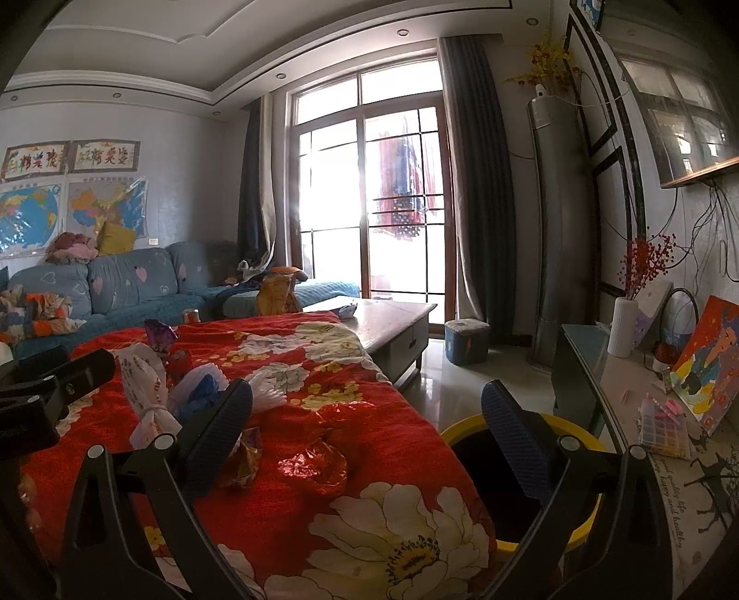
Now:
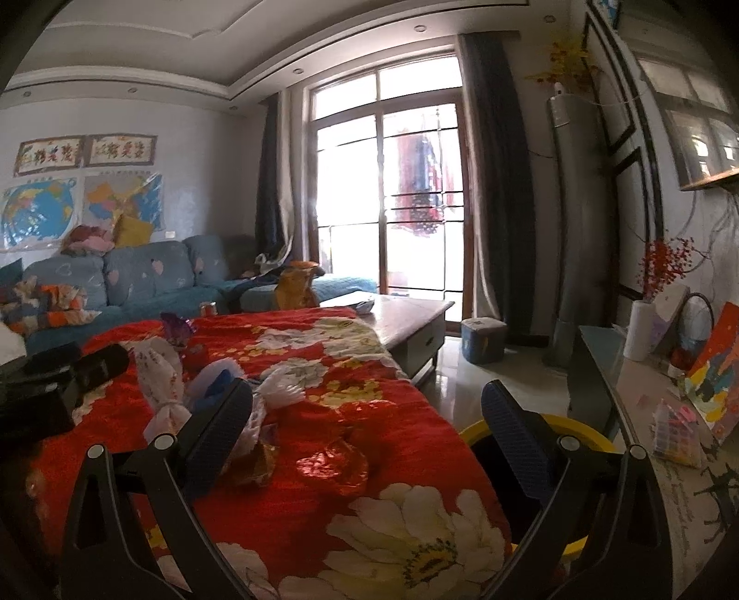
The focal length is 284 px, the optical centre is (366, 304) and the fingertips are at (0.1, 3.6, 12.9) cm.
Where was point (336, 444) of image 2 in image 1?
[316, 445]
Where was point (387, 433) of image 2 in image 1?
[366, 434]
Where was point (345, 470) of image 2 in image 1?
[325, 470]
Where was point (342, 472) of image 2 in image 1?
[322, 472]
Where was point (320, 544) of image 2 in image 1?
[303, 543]
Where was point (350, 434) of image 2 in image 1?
[330, 435]
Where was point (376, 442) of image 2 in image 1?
[355, 442]
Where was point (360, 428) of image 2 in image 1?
[339, 429]
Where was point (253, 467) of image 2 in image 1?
[237, 469]
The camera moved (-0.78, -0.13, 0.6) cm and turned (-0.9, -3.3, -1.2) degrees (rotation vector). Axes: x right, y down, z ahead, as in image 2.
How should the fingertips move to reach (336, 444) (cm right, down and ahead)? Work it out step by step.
Match in image 1: (316, 445)
Lens distortion: too large to triangulate
Depth ≈ 22.3 cm
Right of the camera ≈ -2.6 cm
Down from the camera ≈ 12.1 cm
Offset = (right, down, depth) - fingertips = (-2.6, 12.1, 22.3) - (0.1, 3.6, 12.9) = (-2.7, 8.5, 9.4) cm
Between the fingers? no
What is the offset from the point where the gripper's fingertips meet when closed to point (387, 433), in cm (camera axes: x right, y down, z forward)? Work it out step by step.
Match in image 1: (366, 434)
Lens distortion: small
Corrected for the turn = (366, 434) rotated by (0.9, 3.3, 1.2) degrees = (380, 429)
Shift in x = 380 - 387 = -7 px, too small to triangulate
Depth ≈ 28.7 cm
Right of the camera ≈ 2.2 cm
Down from the camera ≈ 14.2 cm
Offset = (right, down, depth) - fingertips = (2.2, 14.2, 28.7) - (0.1, 3.6, 12.9) = (2.1, 10.6, 15.8) cm
Between the fingers? no
